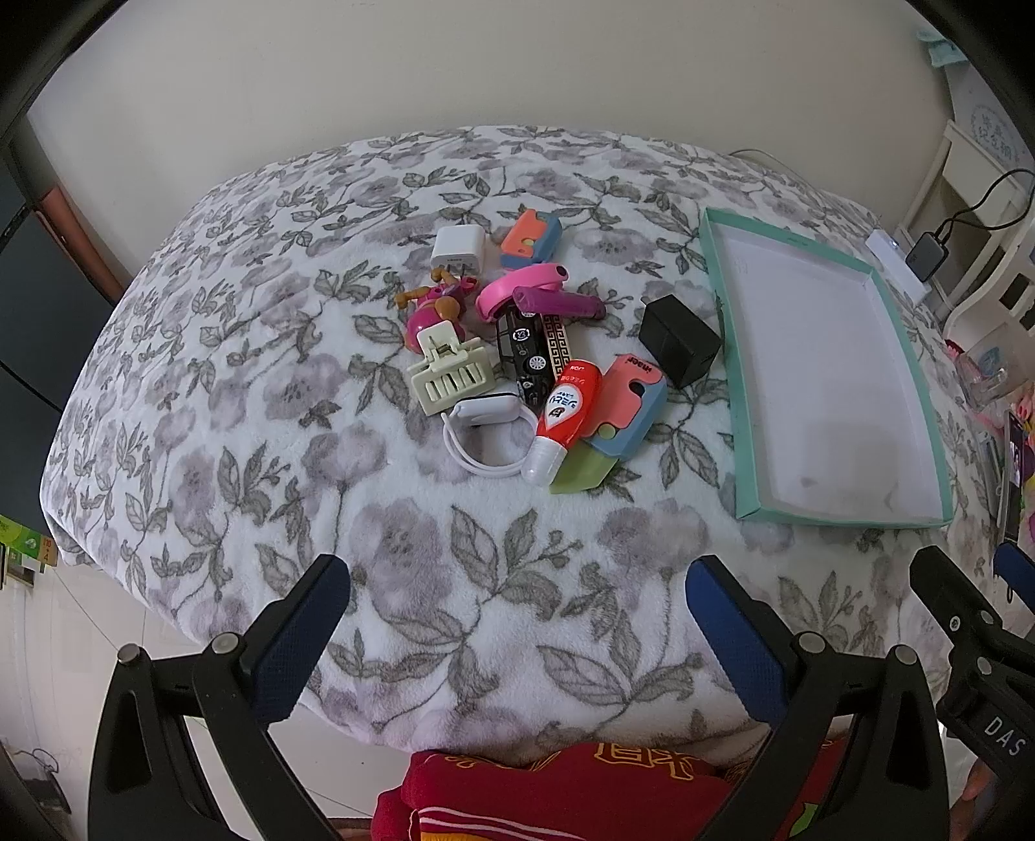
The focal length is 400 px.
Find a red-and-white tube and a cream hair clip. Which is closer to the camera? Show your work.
Red-and-white tube: pixel (559, 415), depth: about 21.6 cm
Cream hair clip: pixel (453, 374), depth: about 24.6 cm
Depths: 21.6 < 24.6
Closer to the camera: red-and-white tube
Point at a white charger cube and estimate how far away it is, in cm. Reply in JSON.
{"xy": [459, 250], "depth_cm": 29.5}
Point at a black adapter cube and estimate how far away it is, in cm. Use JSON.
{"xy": [678, 340], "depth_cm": 23.4}
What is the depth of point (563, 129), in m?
0.44
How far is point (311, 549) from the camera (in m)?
0.23
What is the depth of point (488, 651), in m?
0.20
